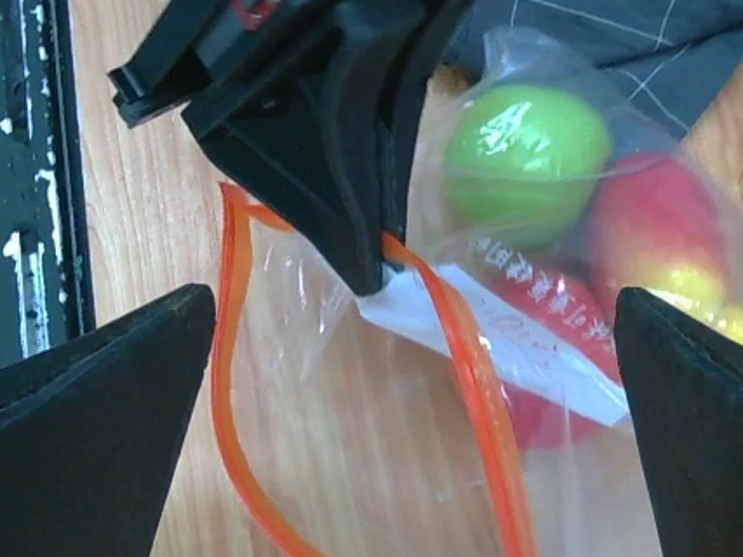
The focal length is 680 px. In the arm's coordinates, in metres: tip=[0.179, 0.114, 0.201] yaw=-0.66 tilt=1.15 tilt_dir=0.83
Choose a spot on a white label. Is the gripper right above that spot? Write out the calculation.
White label: at (536, 361)
Spot straight below the gripper: (358, 362)
Offset right in the picture ≈ 0.058 m
Offset up in the picture ≈ -0.004 m
Picture right, in the arm's axes = (cos(yaw), sin(yaw)) = (cos(-0.66), sin(-0.66)) = (0.790, -0.613)
Picture up, in the arm's axes = (-sin(yaw), cos(yaw)) = (0.613, 0.790)
Move = offset right × picture right + offset up × picture up = 0.058 × (0.790, -0.613) + (-0.004) × (0.613, 0.790) = (0.043, -0.039) m
Goal = tip + move = (0.179, 0.114) + (0.043, -0.039) = (0.222, 0.075) m
Length of the move = √(0.043² + (-0.039)²) = 0.058 m
Lined up (within 0.02 m)? 0.058 ≥ 0.02, so no
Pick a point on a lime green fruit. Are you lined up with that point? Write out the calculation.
Lime green fruit: at (528, 152)
Spot straight below the gripper: (358, 362)
Offset right in the picture ≈ 0.066 m
Offset up in the picture ≈ 0.086 m
Picture right, in the arm's axes = (cos(yaw), sin(yaw)) = (cos(-0.66), sin(-0.66)) = (0.790, -0.613)
Picture up, in the arm's axes = (-sin(yaw), cos(yaw)) = (0.613, 0.790)
Move = offset right × picture right + offset up × picture up = 0.066 × (0.790, -0.613) + 0.086 × (0.613, 0.790) = (0.105, 0.027) m
Goal = tip + move = (0.179, 0.114) + (0.105, 0.027) = (0.284, 0.141) m
Length of the move = √(0.105² + 0.027²) = 0.108 m
Lined up (within 0.02 m)? 0.108 ≥ 0.02, so no
